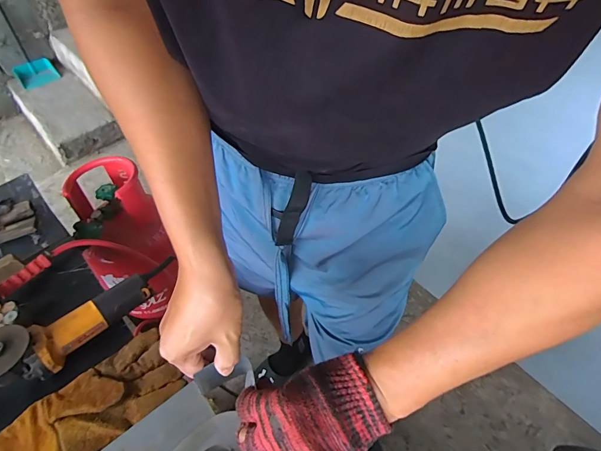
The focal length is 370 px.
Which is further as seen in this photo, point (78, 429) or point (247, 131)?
point (78, 429)

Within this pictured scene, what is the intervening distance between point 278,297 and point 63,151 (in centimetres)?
189.8

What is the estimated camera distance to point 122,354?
598 millimetres

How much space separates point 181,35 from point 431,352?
29.8 centimetres

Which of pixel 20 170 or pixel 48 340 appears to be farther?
pixel 20 170

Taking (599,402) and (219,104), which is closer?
(219,104)

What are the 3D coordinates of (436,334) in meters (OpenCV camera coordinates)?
(0.109, 0.088, 0.309)

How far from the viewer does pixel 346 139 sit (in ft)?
0.951

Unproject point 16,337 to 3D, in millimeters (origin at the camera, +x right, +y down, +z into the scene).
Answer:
(-435, 171, 543)

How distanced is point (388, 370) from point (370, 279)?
0.210 meters

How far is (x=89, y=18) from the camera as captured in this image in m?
0.269

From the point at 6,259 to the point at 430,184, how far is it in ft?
2.381

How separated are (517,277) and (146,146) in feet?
1.015

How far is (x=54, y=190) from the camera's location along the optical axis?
6.156 feet

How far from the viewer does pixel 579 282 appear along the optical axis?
256mm

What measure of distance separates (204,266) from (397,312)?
35.8cm

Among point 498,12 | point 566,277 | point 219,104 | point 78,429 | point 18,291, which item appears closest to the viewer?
point 498,12

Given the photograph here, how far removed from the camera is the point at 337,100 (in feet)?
0.791

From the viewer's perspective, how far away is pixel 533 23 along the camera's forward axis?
0.190 meters

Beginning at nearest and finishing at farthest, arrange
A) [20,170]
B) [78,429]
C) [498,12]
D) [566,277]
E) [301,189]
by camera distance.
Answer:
[498,12]
[566,277]
[301,189]
[78,429]
[20,170]

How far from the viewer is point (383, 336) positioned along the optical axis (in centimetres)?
57.1

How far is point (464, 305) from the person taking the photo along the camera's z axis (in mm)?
306

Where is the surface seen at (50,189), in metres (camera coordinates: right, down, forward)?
(-1.318, -0.192, 1.875)
